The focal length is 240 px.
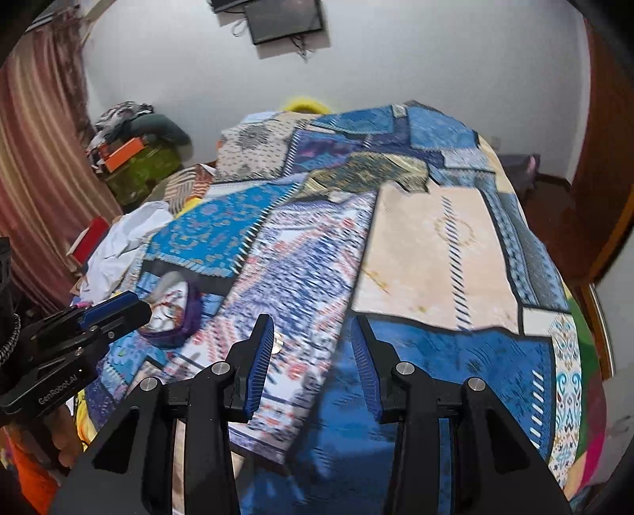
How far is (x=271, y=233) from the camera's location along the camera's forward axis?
343mm

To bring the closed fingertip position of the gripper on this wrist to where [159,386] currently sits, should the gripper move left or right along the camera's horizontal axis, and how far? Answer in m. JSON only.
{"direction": "left", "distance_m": 0.050}

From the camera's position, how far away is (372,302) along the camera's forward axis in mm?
201

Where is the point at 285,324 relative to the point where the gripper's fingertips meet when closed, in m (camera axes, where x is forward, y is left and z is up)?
(0.075, 0.021, -0.016)

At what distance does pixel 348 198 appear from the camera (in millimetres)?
352

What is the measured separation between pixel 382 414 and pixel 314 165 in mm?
617

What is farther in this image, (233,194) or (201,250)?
(233,194)

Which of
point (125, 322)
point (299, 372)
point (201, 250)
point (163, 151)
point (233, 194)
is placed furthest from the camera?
point (163, 151)

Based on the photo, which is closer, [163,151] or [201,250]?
[201,250]

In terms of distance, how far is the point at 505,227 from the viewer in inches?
9.48

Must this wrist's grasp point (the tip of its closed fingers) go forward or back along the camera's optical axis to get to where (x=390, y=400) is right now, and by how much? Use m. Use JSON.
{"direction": "back", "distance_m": 0.063}

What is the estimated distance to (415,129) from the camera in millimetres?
573

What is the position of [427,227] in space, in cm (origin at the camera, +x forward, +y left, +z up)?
(27.5, -14.7, 4.3)

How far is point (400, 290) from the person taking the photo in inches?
8.10

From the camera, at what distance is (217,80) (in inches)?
45.20

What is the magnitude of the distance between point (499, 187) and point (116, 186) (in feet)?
6.655

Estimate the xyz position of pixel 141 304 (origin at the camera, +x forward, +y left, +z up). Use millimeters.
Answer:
(146, 121, -31)

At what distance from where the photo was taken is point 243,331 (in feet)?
0.690

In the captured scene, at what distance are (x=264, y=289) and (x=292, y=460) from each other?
157 millimetres

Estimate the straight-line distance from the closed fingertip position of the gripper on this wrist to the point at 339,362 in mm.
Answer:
60

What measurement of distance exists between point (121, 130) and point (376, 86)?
1.598 meters

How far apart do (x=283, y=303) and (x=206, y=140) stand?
1.725 m

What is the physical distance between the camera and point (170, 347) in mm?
248

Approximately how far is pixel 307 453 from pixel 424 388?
97 mm

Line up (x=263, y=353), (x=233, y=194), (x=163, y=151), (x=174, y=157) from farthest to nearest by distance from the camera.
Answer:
(x=174, y=157) → (x=163, y=151) → (x=233, y=194) → (x=263, y=353)

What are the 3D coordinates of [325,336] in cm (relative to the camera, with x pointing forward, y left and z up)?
(18.8, -1.4, -5.9)

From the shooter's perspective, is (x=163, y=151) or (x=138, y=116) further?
(x=163, y=151)
